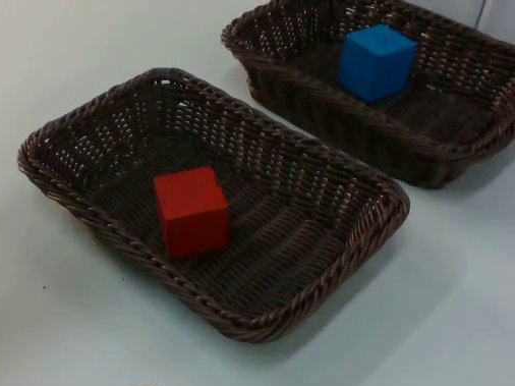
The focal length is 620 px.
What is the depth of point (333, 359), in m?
0.454
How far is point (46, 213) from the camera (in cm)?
56.5
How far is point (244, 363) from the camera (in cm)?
45.3
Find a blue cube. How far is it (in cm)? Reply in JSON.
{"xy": [378, 56], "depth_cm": 59.2}
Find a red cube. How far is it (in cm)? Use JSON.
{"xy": [192, 204], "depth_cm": 47.8}
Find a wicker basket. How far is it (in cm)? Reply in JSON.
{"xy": [312, 211], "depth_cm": 53.3}
